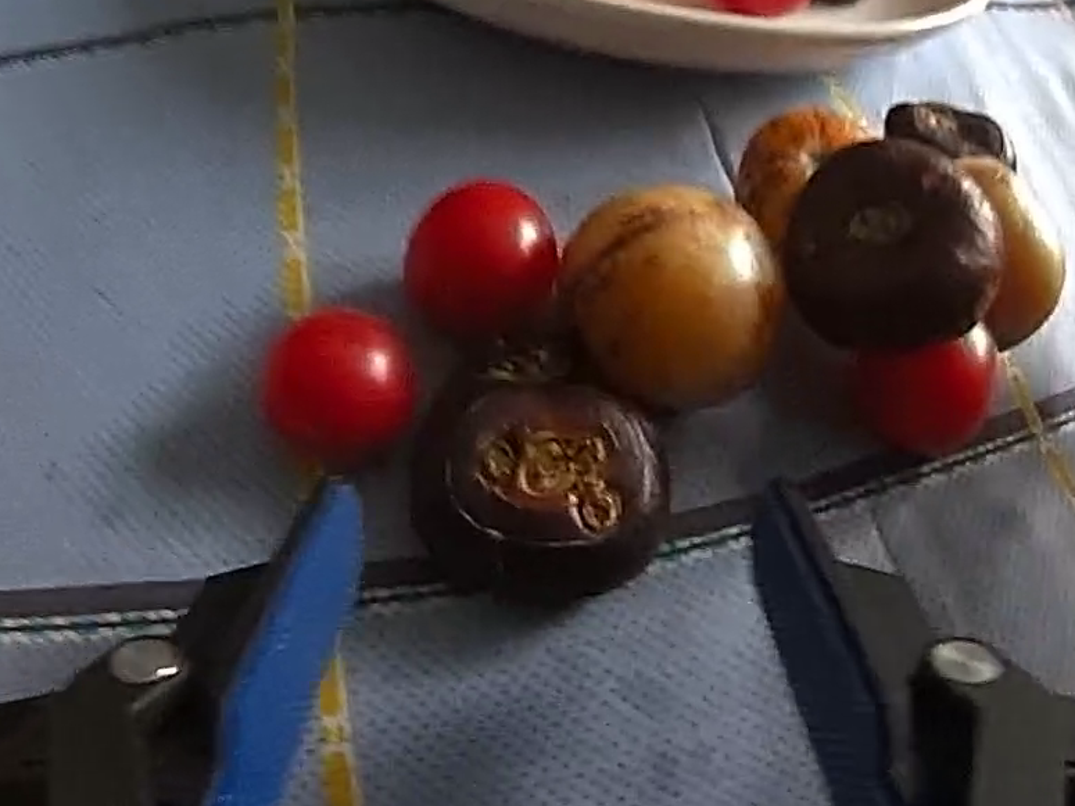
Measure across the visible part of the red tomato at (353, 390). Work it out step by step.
Physical size ≈ 2.7 cm
Edge pixels: (260, 390), (416, 390)
Size in the image = 416 − 260 = 156 px
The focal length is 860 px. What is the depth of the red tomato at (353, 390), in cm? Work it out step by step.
Depth = focal length × physical size / size in the image = 860 × 2.7 / 156 = 14.9 cm
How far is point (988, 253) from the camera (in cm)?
14.1
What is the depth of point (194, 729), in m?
0.07
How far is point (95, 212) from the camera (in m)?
0.18
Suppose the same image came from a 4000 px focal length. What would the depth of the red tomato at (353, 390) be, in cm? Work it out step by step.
Depth = focal length × physical size / size in the image = 4000 × 2.7 / 156 = 69.2 cm
